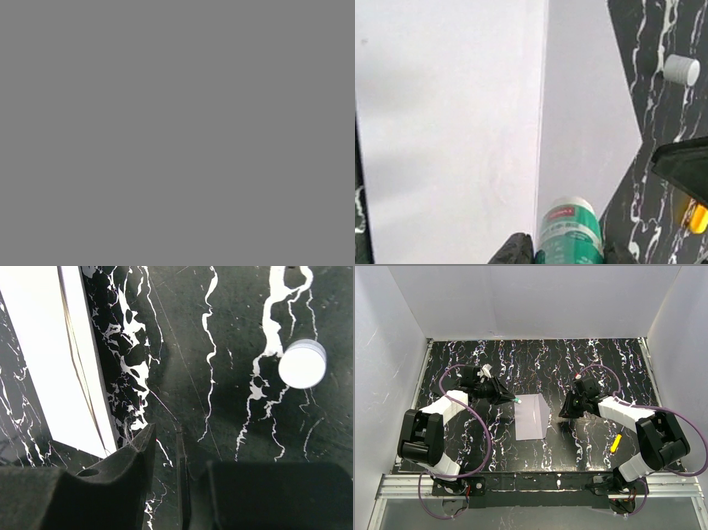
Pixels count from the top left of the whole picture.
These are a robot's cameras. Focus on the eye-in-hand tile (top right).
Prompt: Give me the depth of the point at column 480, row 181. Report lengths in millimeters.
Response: 263 mm

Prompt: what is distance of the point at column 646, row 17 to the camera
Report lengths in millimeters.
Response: 349 mm

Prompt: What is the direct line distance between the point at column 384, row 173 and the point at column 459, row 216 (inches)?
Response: 2.1 in

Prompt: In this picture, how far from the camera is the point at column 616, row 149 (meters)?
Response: 0.371 m

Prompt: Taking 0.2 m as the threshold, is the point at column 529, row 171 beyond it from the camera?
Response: yes

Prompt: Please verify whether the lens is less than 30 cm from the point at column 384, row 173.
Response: yes

